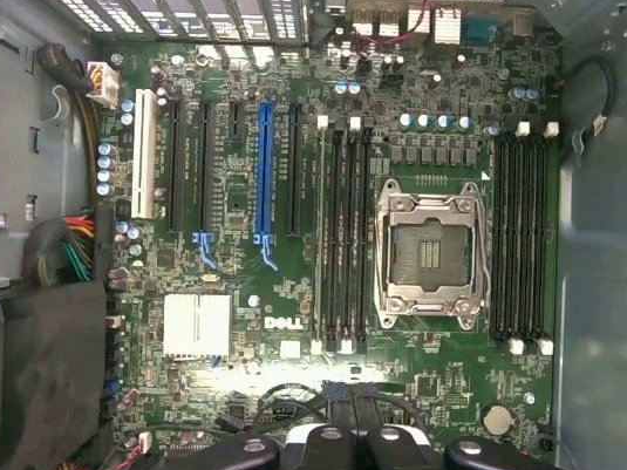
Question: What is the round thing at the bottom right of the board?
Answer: It is a silver coin-cell battery.

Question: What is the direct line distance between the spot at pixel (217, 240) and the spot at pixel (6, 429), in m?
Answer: ~0.158 m

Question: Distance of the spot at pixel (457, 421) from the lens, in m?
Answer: ~0.326 m

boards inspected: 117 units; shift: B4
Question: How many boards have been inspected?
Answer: 117 units

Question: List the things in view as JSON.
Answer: ["motherboard", "processor socket", "memory slots", "expansion slots", "heatsink", "coin-cell battery", "cables", "computer case", "gripper"]

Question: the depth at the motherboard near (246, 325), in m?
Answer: ~0.326 m

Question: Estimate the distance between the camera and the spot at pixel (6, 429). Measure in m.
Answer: ~0.215 m

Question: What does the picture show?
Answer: A robot gripper is at the bottom edge of a view looking into an open computer case with a green circuit board.

